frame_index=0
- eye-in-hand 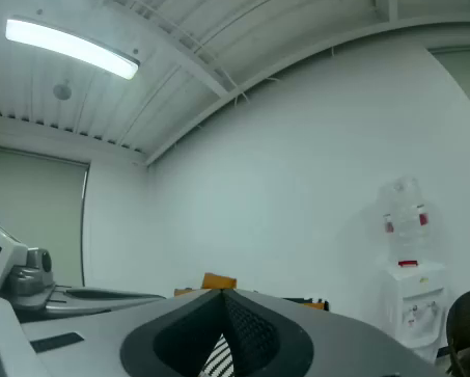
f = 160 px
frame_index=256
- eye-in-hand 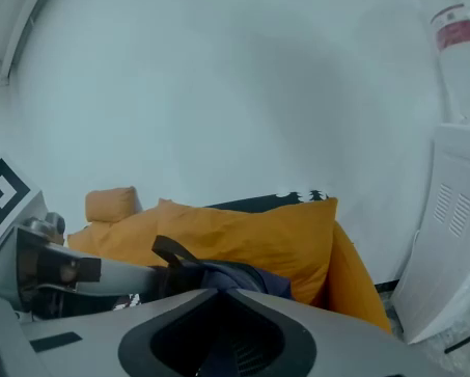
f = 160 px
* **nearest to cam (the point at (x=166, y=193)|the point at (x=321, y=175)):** the point at (x=321, y=175)
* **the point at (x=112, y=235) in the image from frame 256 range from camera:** 0.51 meters
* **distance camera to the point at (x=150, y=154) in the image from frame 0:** 2.42 meters
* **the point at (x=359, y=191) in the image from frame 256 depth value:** 0.44 meters
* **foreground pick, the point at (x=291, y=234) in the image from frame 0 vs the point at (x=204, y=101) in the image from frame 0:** the point at (x=291, y=234) in the image from frame 0
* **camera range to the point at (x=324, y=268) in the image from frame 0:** 0.93 meters
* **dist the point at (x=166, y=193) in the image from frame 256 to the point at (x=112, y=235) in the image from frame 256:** 0.28 meters
